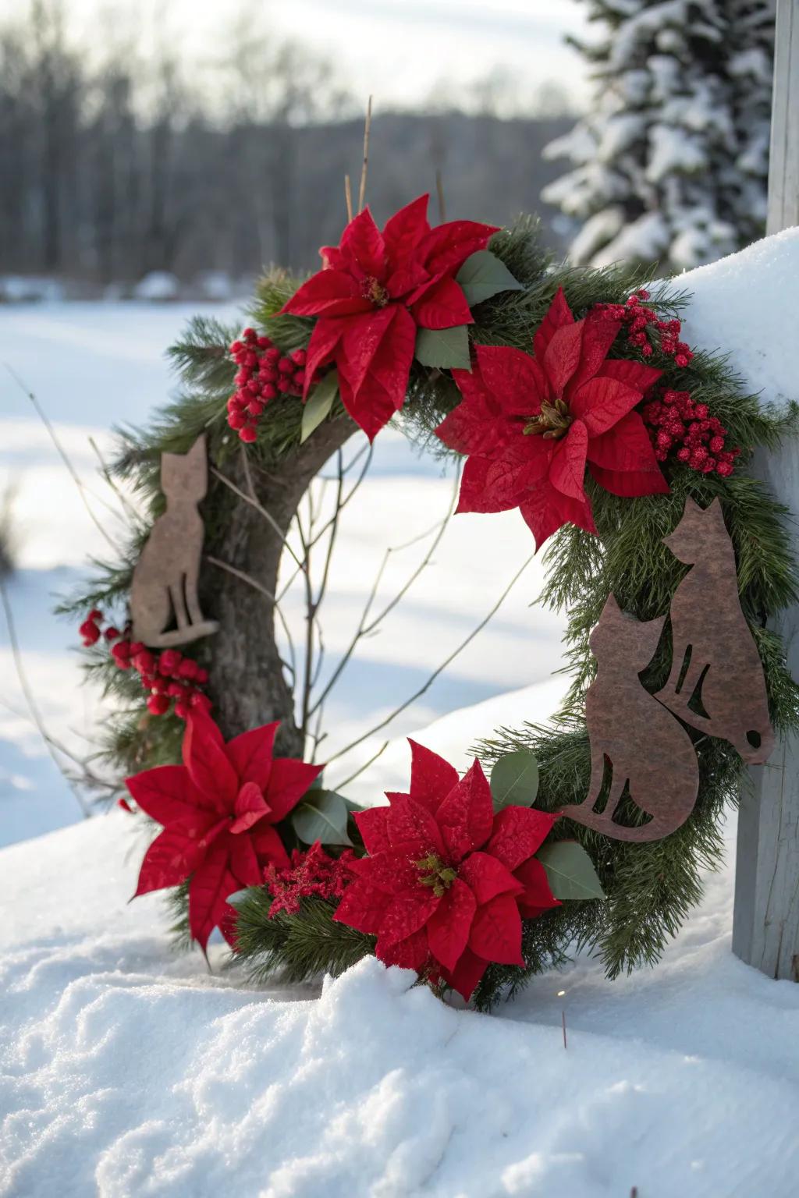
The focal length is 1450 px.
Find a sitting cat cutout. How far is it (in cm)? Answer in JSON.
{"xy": [715, 639], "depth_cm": 90.0}
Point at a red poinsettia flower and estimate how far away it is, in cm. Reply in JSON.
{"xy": [447, 875], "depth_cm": 93.3}
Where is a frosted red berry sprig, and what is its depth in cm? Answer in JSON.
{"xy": [152, 668], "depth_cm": 113.6}
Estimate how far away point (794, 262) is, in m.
0.961
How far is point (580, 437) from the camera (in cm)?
90.6
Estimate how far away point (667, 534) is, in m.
0.914
